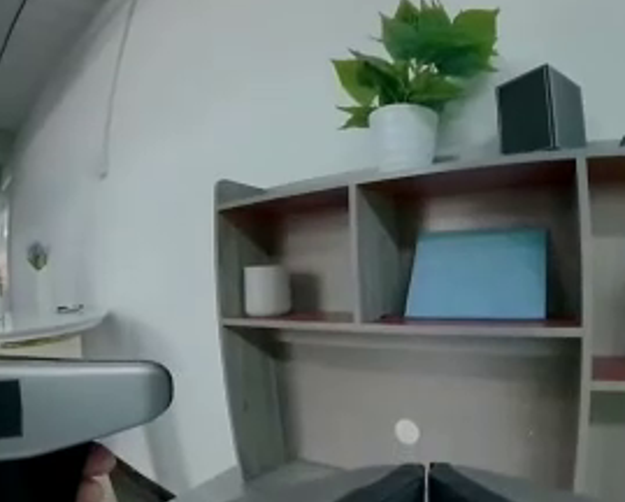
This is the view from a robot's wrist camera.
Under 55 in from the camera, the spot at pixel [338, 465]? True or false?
True
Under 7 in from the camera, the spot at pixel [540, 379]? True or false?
False
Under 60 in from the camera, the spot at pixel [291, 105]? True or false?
True
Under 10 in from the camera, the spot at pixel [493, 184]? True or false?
False
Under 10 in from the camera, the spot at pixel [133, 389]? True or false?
True
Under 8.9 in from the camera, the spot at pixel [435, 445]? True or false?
False
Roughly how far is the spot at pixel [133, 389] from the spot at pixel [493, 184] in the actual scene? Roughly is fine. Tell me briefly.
19 in or so.
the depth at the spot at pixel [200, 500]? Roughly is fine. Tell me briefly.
Somewhere near 24 in.
